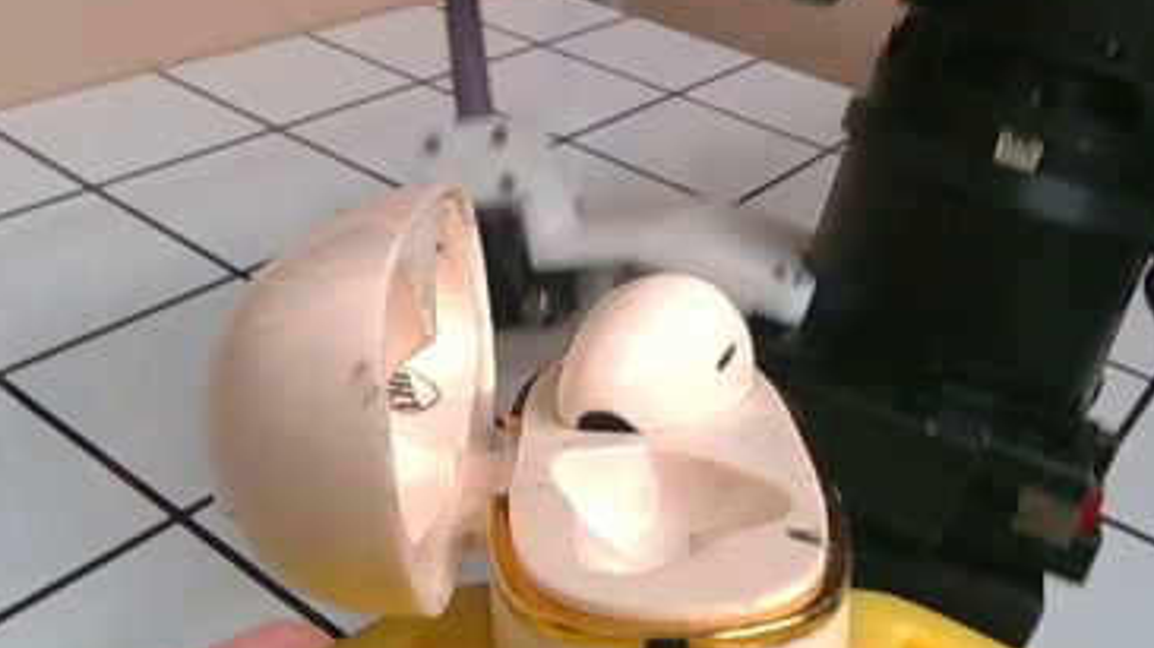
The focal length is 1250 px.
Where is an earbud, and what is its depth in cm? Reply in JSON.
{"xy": [662, 358], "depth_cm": 9.3}
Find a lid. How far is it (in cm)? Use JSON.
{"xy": [355, 380], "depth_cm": 6.7}
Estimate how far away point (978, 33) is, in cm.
20.3
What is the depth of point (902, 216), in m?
0.210
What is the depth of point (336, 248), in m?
0.079
